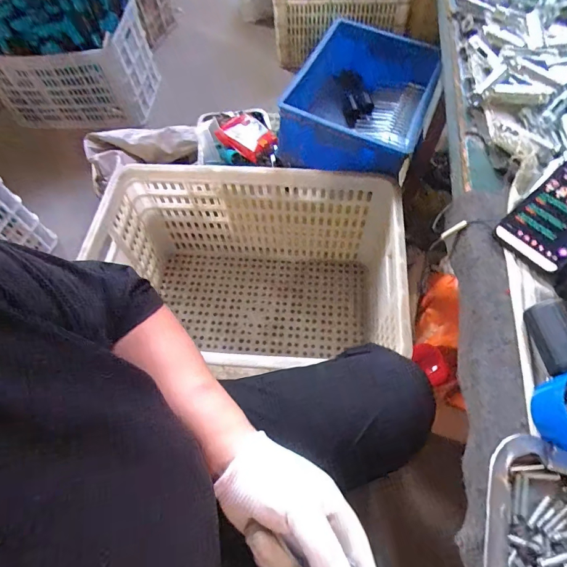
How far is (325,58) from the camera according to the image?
3.021 ft

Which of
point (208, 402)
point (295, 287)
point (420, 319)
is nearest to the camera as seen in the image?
point (208, 402)

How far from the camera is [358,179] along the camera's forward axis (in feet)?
2.776

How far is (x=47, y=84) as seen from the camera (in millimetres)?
1412

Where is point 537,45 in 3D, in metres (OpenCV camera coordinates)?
(0.380, -0.355, 0.550)

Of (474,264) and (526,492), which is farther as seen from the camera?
(474,264)

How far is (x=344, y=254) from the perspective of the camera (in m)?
1.088

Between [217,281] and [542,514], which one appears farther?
[217,281]

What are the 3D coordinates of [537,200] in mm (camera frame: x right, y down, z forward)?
(279, -91, 405)

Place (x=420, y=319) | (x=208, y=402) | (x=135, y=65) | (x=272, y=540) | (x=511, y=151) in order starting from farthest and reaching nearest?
(x=135, y=65), (x=420, y=319), (x=511, y=151), (x=208, y=402), (x=272, y=540)

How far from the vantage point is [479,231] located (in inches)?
16.61

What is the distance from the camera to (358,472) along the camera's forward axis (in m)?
0.498

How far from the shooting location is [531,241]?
398 millimetres

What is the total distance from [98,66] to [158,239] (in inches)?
28.61

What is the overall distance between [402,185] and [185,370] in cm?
75.0

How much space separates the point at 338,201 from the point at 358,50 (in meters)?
0.417

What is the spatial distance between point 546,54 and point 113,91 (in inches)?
56.00

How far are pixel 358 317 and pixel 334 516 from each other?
77.3 centimetres

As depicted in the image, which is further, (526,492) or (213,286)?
(213,286)

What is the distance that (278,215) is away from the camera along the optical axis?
0.969 m

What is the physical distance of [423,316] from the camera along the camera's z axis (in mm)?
792

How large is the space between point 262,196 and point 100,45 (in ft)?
3.075

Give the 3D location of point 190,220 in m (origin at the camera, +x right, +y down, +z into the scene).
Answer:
(-0.259, -0.175, 1.029)
